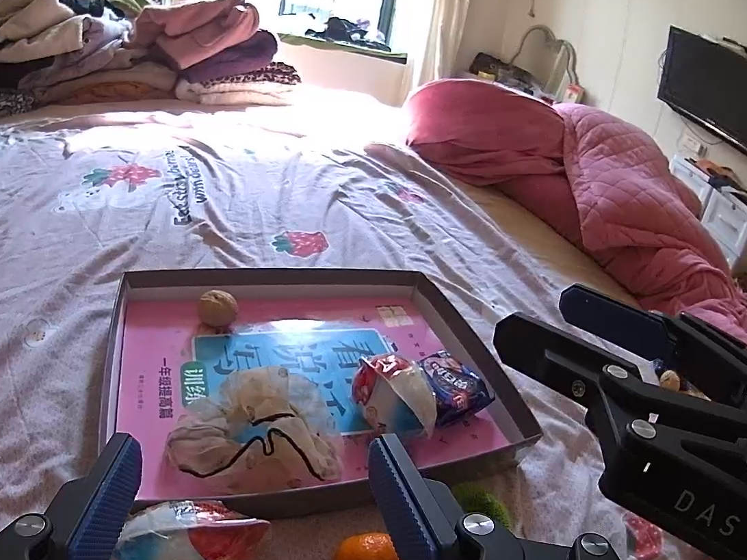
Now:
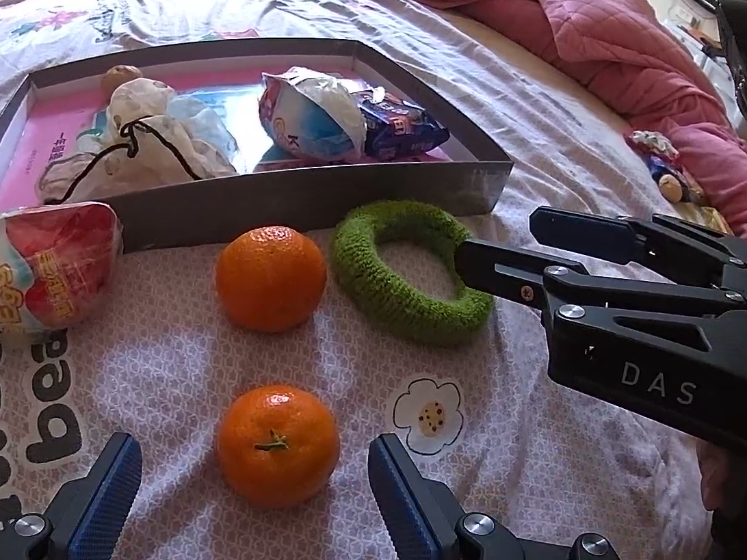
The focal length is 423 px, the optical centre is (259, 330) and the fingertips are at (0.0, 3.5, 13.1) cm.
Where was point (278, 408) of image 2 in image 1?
out of view
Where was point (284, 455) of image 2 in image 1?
out of view
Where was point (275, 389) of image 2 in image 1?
out of view
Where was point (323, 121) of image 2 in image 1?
[409, 418]
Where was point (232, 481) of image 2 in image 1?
out of view
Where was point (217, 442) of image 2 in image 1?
out of view
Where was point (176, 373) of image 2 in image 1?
out of view
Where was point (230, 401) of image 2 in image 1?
out of view
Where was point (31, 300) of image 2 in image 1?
out of view
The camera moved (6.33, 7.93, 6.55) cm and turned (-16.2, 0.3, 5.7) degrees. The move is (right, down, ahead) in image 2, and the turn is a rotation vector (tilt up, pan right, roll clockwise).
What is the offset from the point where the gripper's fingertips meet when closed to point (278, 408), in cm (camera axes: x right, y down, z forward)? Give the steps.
Match in image 1: out of view, so can't triangulate
Depth by eye ≈ 12.5 cm
Right of the camera = (x - centre x) * depth / focal length = (278 - 259) * 12.5 / 423 = 0.6 cm
Down from the camera = (y - centre y) * depth / focal length = (408 - 330) * 12.5 / 423 = 2.3 cm
From the fingertips = (right, down, depth) - fingertips = (0.6, 2.3, 12.5) - (0.0, 3.5, 13.1) = (0.6, -1.2, -0.6) cm
Would the fingertips close on that exact spot? maybe
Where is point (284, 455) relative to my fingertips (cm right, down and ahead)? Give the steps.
Match in image 1: out of view, so can't triangulate
Depth by eye ≈ 11.8 cm
Right of the camera = (x - centre x) * depth / focal length = (284 - 259) * 11.8 / 423 = 0.7 cm
Down from the camera = (y - centre y) * depth / focal length = (455 - 330) * 11.8 / 423 = 3.5 cm
From the fingertips = (right, down, depth) - fingertips = (0.7, 3.5, 11.8) - (0.0, 3.5, 13.1) = (0.7, 0.0, -1.3) cm
Would the fingertips close on that exact spot? yes
